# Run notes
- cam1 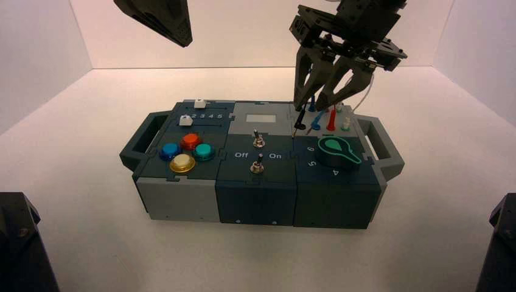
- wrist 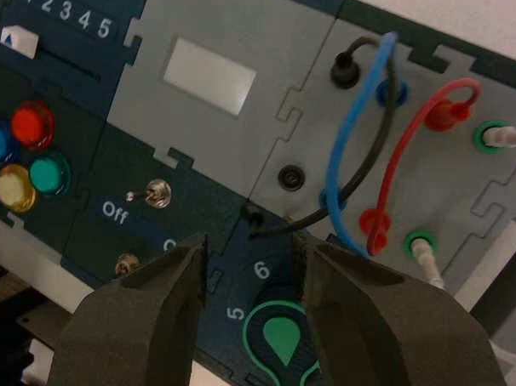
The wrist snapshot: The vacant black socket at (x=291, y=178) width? The vacant black socket at (x=291, y=178): about 1.4 cm.
